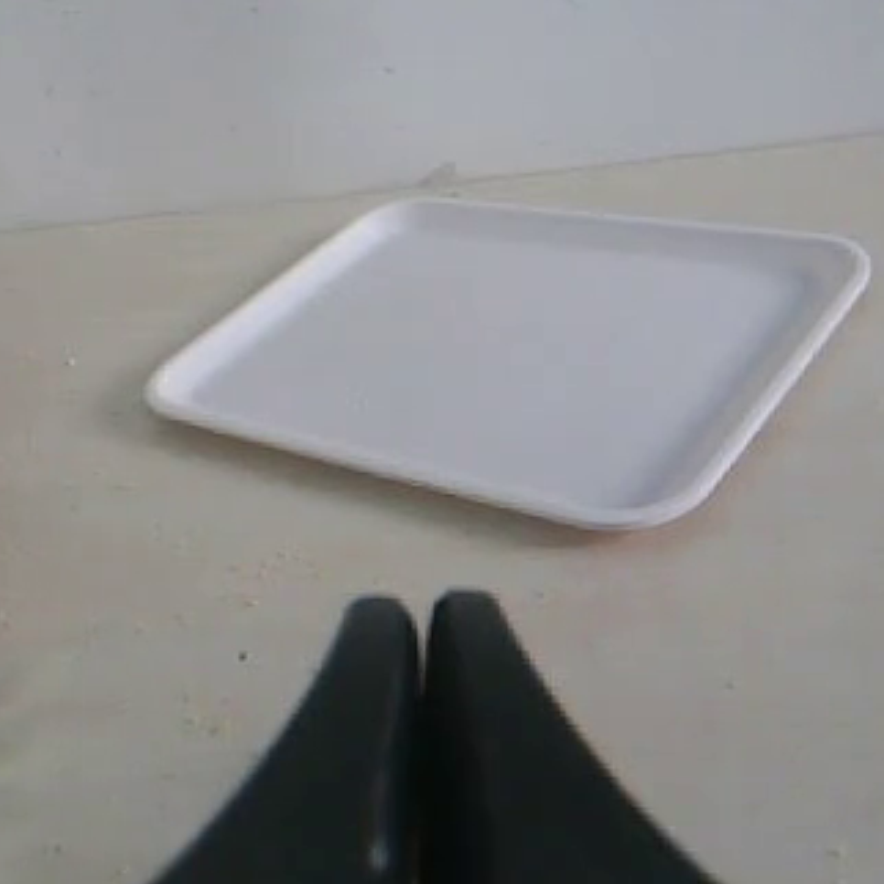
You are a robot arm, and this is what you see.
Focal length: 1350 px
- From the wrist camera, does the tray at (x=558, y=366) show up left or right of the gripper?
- Right.
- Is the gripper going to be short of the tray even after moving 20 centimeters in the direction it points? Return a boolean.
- True
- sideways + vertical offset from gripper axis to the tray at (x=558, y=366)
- Right: 5.7 centimeters, down: 12.7 centimeters.
